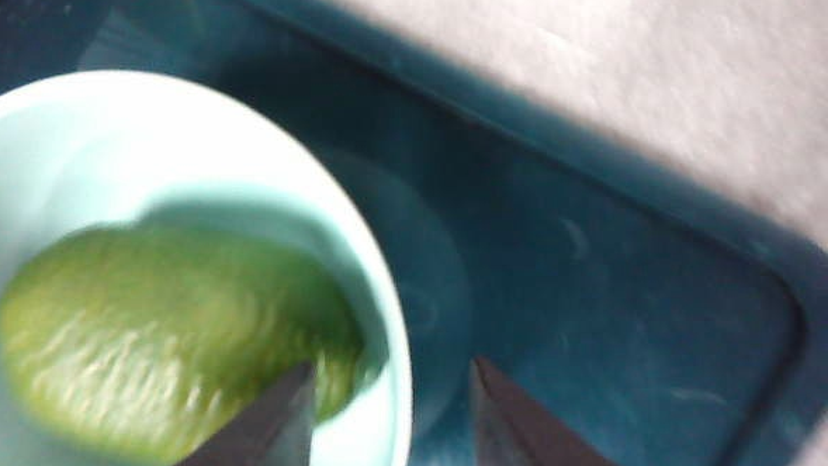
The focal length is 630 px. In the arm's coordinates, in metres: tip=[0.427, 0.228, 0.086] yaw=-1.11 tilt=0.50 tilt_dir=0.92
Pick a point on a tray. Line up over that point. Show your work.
Tray: pixel (603, 317)
Spot straight below the gripper: (394, 381)
Error right in the picture ≈ 0.043 m
Error up in the picture ≈ 0.011 m
Picture right, in the arm's axes = (cos(yaw), sin(yaw)) = (cos(-1.11), sin(-1.11)) = (0.445, -0.896)
Picture up, in the arm's axes = (-sin(yaw), cos(yaw)) = (0.896, 0.445)
Move = error right · picture right + error up · picture up = 0.043 · (0.445, -0.896) + 0.011 · (0.896, 0.445) = (0.029, -0.034) m
Target = tip + move = (0.427, 0.228) + (0.029, -0.034) = (0.456, 0.194) m
Distance to move = √(0.029² + (-0.034)²) = 0.045 m
Lined up to begin with (within 0.02 m)? 0.045 ≥ 0.02, so no
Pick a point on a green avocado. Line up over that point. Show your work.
Green avocado: pixel (169, 337)
Spot straight below the gripper: (394, 381)
Error right in the picture ≈ -0.047 m
Error up in the picture ≈ 0.007 m
Picture right, in the arm's axes = (cos(yaw), sin(yaw)) = (cos(-1.11), sin(-1.11)) = (0.445, -0.896)
Picture up, in the arm's axes = (-sin(yaw), cos(yaw)) = (0.896, 0.445)
Move = error right · picture right + error up · picture up = -0.047 · (0.445, -0.896) + 0.007 · (0.896, 0.445) = (-0.015, 0.045) m
Target = tip + move = (0.427, 0.228) + (-0.015, 0.045) = (0.412, 0.273) m
Distance to move = √((-0.015)² + 0.045²) = 0.047 m
Lined up to begin with (within 0.02 m)? 0.047 ≥ 0.02, so no
